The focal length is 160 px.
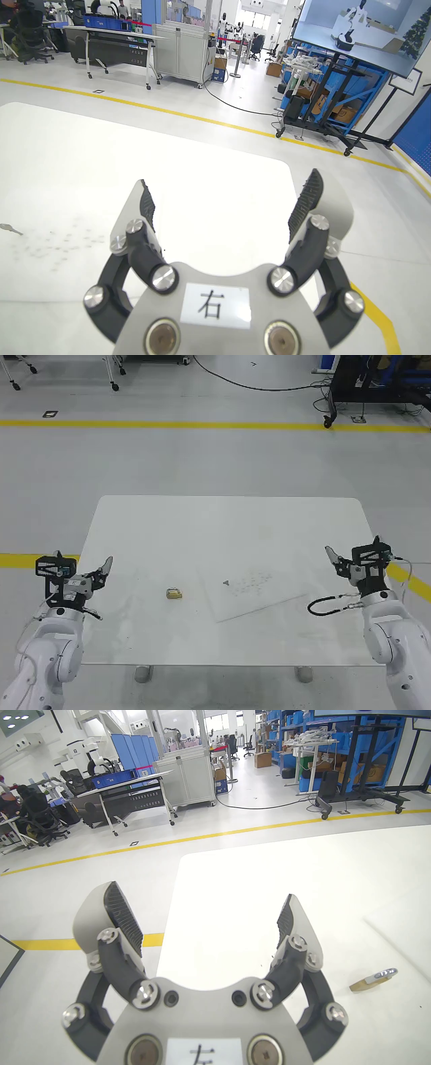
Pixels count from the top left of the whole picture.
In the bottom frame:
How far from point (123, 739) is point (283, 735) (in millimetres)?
5237

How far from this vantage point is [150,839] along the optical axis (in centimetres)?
253.9

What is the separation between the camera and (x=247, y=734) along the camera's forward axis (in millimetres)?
5991

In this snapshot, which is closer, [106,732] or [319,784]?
[319,784]

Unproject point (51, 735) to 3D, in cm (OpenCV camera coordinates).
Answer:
(-535.9, -518.5, 463.3)

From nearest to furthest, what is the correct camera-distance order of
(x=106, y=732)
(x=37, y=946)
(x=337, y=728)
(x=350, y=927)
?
(x=350, y=927) → (x=37, y=946) → (x=337, y=728) → (x=106, y=732)

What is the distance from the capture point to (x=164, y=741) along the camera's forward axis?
2.591 m

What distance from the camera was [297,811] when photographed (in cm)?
233.9

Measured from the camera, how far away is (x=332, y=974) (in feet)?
0.786

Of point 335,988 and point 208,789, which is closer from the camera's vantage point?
point 335,988

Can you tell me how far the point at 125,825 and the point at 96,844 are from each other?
67.6 cm

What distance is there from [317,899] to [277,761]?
6461 mm

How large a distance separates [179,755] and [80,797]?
2.200 metres

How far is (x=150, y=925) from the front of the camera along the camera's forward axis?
4.408ft

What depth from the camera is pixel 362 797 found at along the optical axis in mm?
2011

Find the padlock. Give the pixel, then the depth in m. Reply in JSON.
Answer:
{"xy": [372, 980], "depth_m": 0.202}

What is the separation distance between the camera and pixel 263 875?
0.410 metres

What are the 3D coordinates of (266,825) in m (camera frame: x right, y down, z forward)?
(0.790, -0.887, 2.221)
